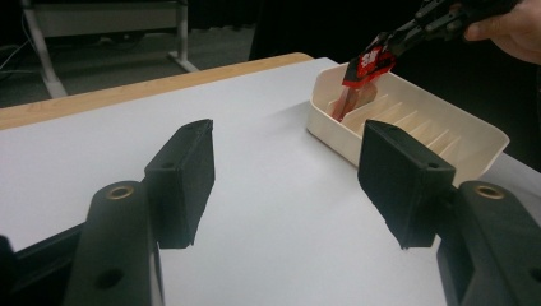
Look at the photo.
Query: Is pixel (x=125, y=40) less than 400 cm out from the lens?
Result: Yes
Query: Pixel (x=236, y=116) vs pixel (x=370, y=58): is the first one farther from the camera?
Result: Yes
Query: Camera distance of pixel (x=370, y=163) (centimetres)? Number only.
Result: 10.0
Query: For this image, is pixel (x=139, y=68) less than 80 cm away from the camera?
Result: No
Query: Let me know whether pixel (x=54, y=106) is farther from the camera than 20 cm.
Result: Yes
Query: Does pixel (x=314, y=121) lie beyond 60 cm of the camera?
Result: No
